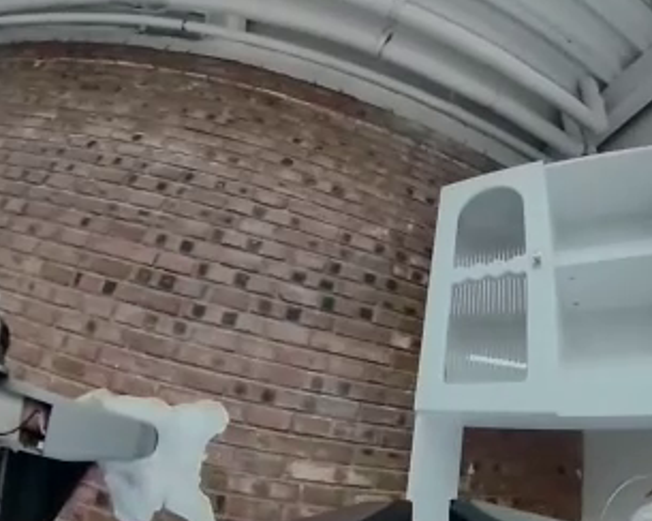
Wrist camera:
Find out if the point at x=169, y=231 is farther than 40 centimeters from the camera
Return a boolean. true
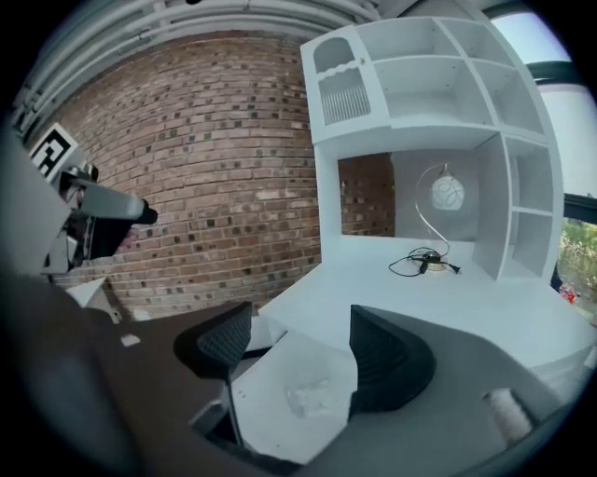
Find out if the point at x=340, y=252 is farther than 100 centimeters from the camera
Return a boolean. false
